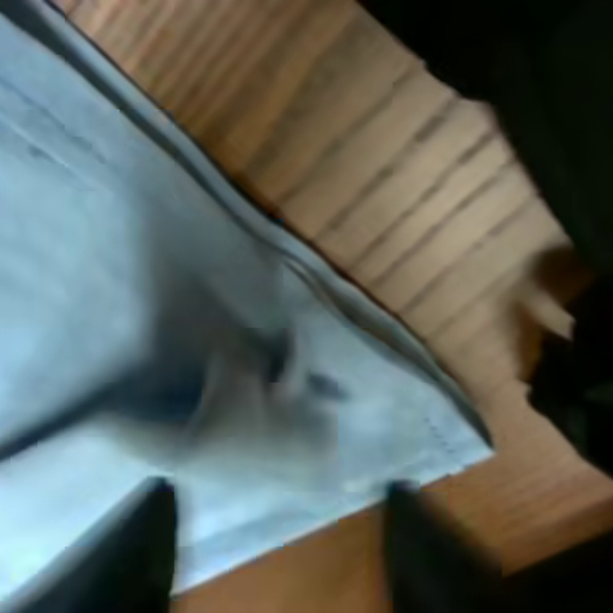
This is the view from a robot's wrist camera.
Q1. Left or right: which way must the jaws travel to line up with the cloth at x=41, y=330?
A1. Should be left.

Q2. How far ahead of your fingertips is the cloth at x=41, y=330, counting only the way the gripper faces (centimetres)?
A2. About 5.1 centimetres along the axis.

